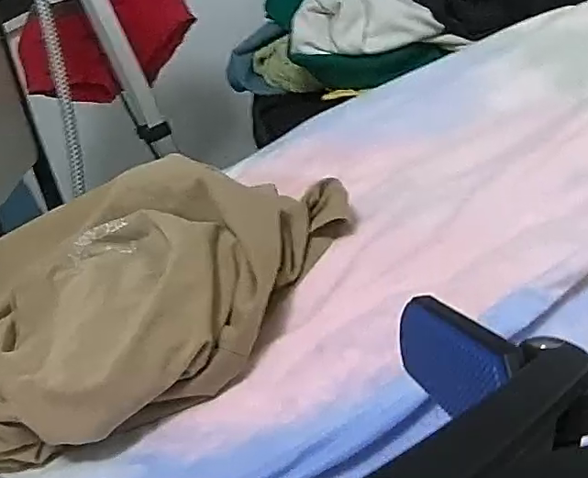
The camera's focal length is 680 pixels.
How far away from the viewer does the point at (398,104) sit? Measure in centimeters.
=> 63.5 cm
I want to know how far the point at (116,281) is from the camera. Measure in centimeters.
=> 43.1 cm
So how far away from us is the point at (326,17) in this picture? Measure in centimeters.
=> 127.8 cm
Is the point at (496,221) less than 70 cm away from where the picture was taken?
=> yes
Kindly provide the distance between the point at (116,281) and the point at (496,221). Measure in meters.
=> 0.256 m
